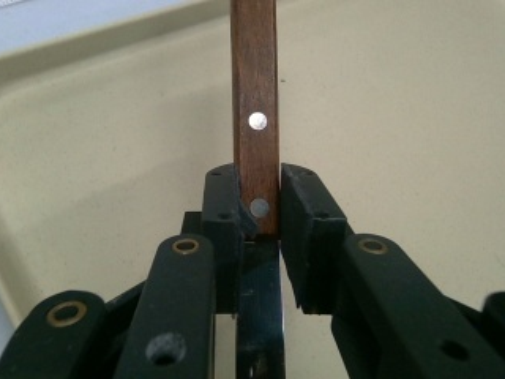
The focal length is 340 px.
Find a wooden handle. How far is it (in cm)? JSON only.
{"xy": [262, 188], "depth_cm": 9.7}
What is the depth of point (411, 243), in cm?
16.2
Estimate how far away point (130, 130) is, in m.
0.145
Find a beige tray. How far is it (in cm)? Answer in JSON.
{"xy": [81, 135], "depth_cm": 13.9}
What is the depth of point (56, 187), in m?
0.129
